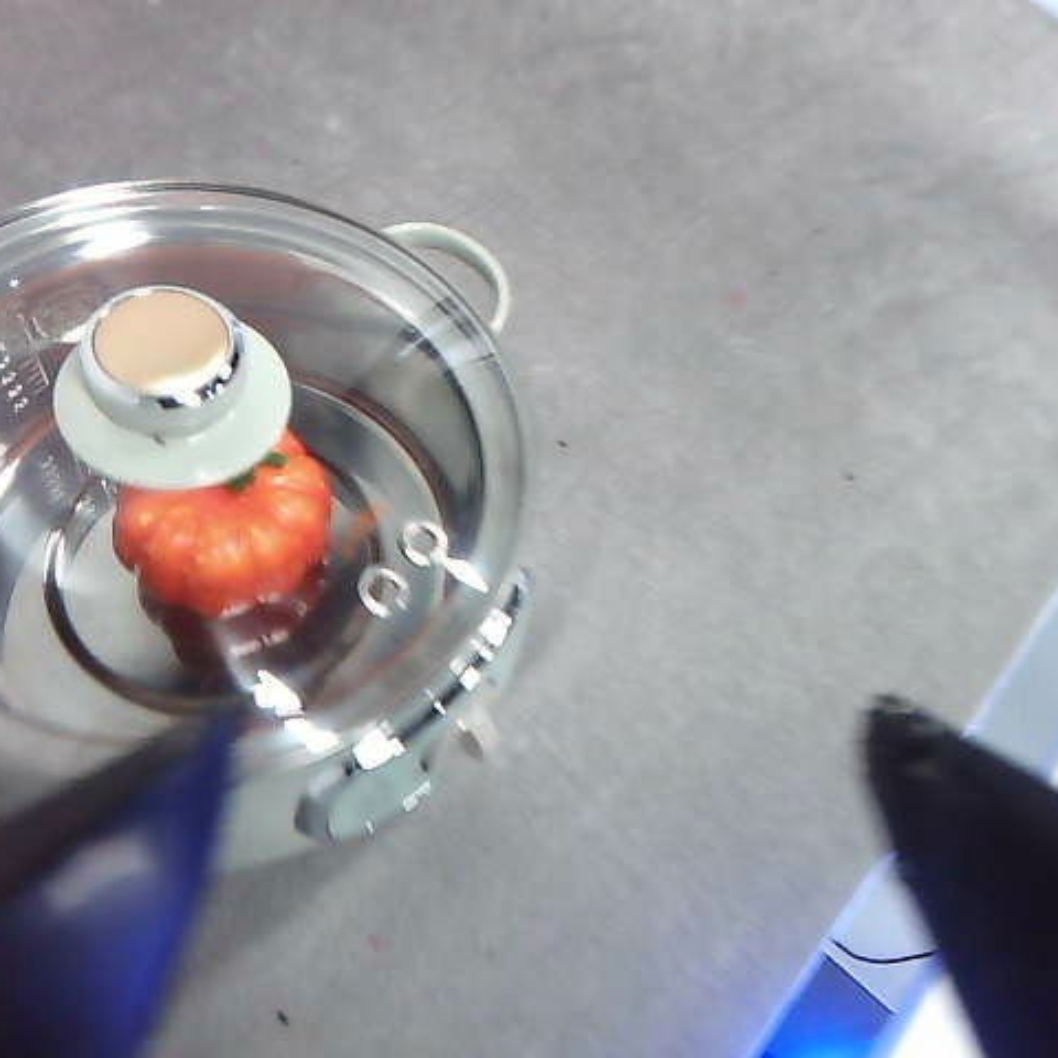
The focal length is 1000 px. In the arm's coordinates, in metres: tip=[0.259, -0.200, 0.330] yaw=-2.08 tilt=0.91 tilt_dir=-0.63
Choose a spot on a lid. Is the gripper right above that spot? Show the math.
Lid: pixel (186, 472)
Where the gripper would land: (437, 1003)
Offset right in the image ≈ -0.093 m
Offset up in the image ≈ 0.132 m
Image right, in the arm's axes = (cos(yaw), sin(yaw)) = (cos(-2.08), sin(-2.08)) = (-0.487, -0.873)
Image up, in the arm's axes = (-sin(yaw), cos(yaw)) = (0.873, -0.487)
Move = offset right * image right + offset up * image up = -0.093 * (-0.487, -0.873) + 0.132 * (0.873, -0.487) = (0.161, 0.017) m
Target = tip + move = (0.259, -0.200) + (0.161, 0.017) = (0.420, -0.183) m
Length of the move = sqrt(0.161^2 + 0.017^2) = 0.162 m
Lined up (within 0.02 m)? 0.162 >= 0.02, so no
